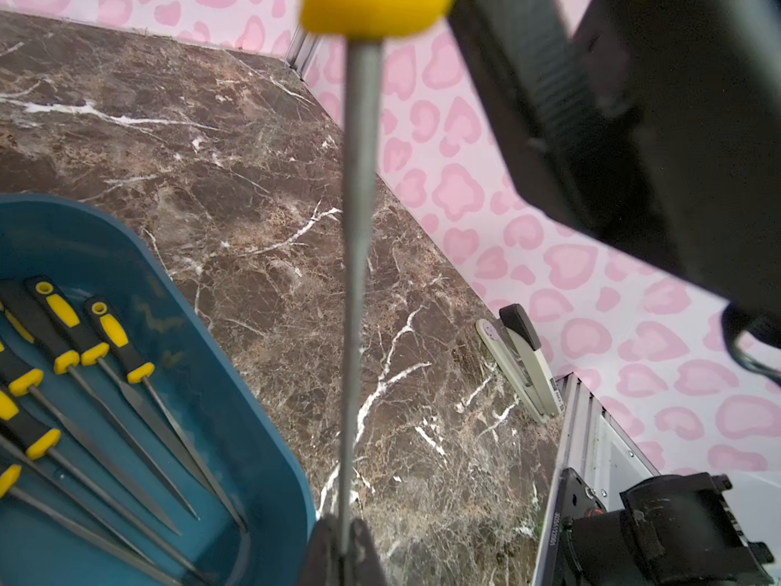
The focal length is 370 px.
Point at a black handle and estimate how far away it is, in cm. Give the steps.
Location: (39, 285)
Edge pixels: (36, 276), (98, 358)
Size in pixels = sqrt((98 - 36)**2 + (358 - 276)**2) = 103 px
Actual size ~ 6.2 cm
Depth = focal length * actual size / size in pixels = 370 * 6.2 / 103 = 22.3 cm
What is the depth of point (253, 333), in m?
0.320
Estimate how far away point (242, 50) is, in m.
0.594
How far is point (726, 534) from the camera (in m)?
0.295
